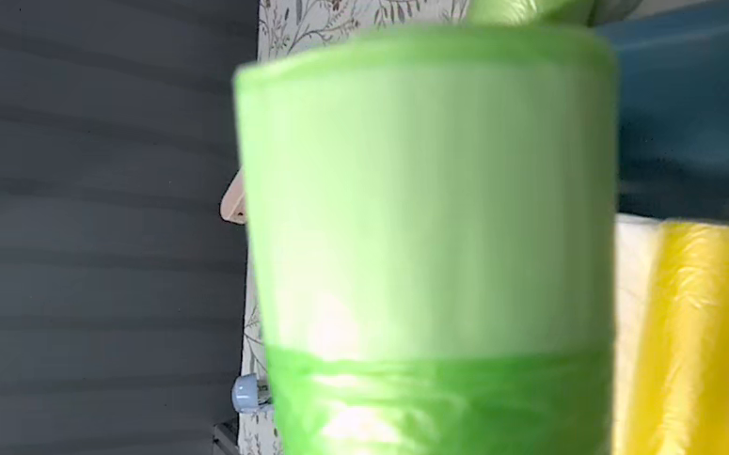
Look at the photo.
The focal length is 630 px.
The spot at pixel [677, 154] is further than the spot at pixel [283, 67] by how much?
Approximately 15.3 centimeters.
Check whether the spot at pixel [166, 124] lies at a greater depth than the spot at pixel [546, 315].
Yep.
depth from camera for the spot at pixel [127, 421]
Approximately 67.3 centimeters.
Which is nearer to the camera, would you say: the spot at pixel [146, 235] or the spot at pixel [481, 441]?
The spot at pixel [481, 441].
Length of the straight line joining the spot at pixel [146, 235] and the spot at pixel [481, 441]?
Approximately 66.0 centimeters.
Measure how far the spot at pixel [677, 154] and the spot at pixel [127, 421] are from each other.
Approximately 61.0 centimeters.
